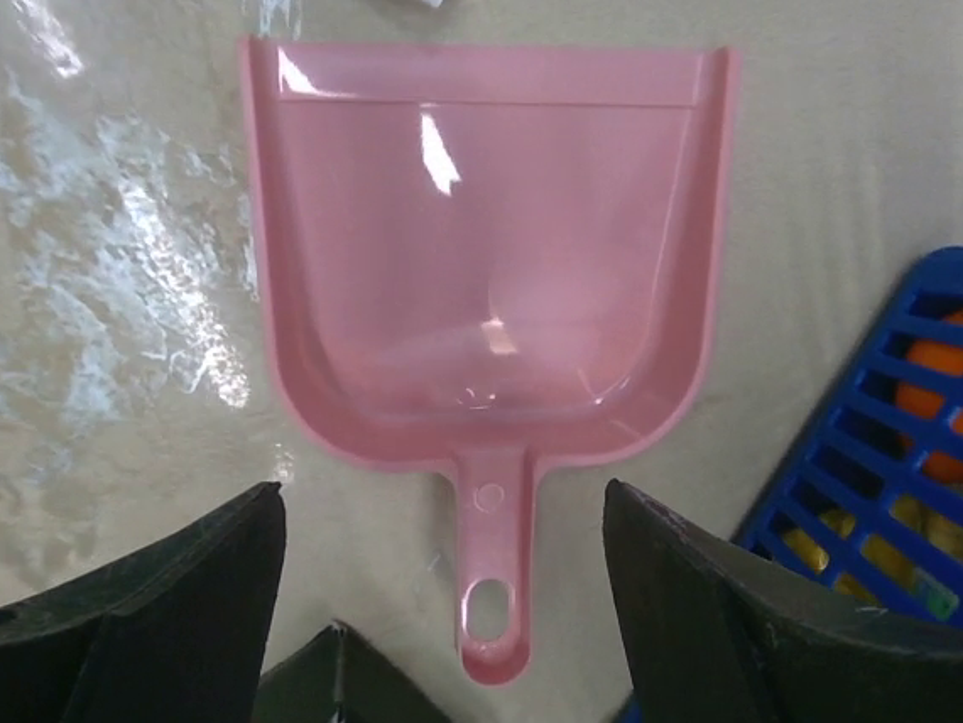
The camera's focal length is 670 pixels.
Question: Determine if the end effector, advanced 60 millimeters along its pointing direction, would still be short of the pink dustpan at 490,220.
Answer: yep

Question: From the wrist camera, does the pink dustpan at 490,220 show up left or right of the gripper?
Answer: The answer is right.

